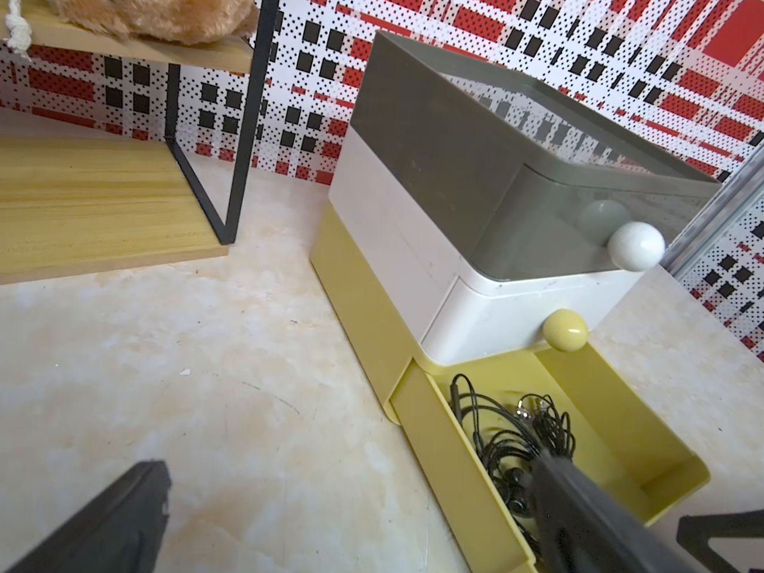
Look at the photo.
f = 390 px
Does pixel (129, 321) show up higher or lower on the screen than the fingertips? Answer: higher
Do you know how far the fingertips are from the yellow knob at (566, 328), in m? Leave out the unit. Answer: 0.234
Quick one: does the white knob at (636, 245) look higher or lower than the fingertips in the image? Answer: higher
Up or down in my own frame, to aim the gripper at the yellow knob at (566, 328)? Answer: down
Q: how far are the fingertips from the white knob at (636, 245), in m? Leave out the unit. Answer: 0.228
